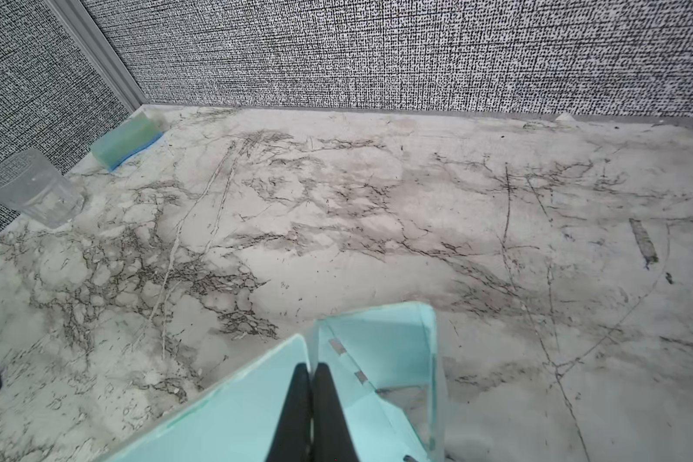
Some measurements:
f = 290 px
Is the breadth of the teal sponge block at [137, 133] smaller than 28 millimeters? Reply YES or NO. NO
What's the camera depth reading for the teal sponge block at [137, 133]? Its depth is about 521 millimeters.
